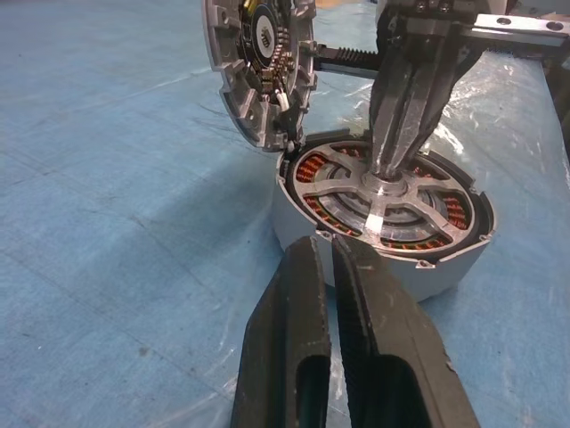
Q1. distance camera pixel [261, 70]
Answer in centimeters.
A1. Pixel [261, 70] sits about 12.9 centimeters away.

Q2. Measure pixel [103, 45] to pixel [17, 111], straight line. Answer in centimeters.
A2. Approximately 12.8 centimeters.

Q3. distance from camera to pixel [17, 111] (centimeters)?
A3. Pixel [17, 111] sits about 19.9 centimeters away.

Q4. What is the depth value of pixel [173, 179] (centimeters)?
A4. 17.0 centimeters or so.

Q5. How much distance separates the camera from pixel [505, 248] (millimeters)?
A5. It's about 168 millimeters away.

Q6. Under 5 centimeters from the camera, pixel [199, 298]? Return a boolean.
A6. False

